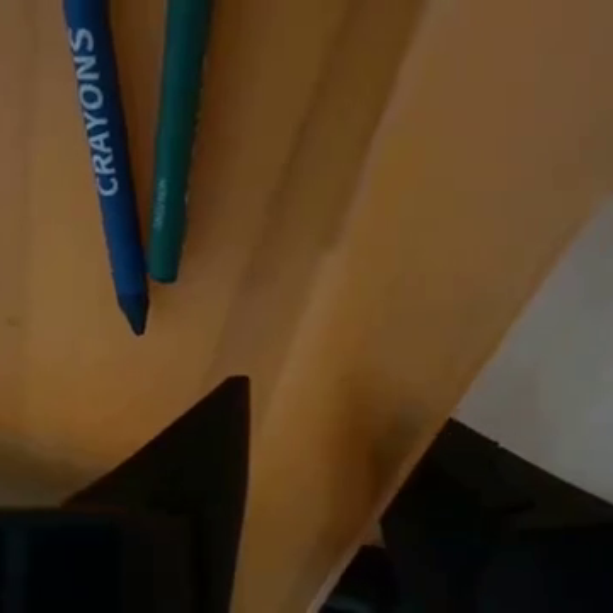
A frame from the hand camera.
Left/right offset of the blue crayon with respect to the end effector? Left by 4.0 centimetres.
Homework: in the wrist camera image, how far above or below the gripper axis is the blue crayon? Up by 4.1 centimetres.
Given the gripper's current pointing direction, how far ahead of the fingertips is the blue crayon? ~1.8 centimetres.
